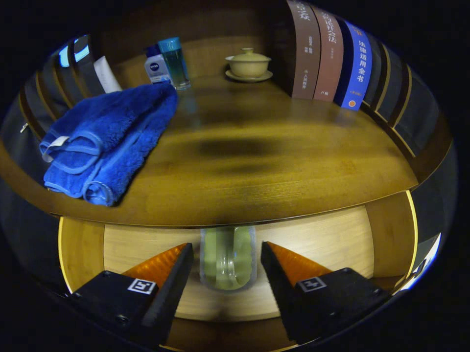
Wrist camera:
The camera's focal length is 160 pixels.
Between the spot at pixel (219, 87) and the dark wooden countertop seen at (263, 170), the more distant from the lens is the spot at pixel (219, 87).
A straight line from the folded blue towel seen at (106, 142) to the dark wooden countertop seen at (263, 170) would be fourteen centimetres long.
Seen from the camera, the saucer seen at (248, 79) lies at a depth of twenty-three centimetres.
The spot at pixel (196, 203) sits twelve centimetres from the camera.
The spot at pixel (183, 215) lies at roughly eleven centimetres from the camera.
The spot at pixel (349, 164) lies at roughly thirteen centimetres from the camera.
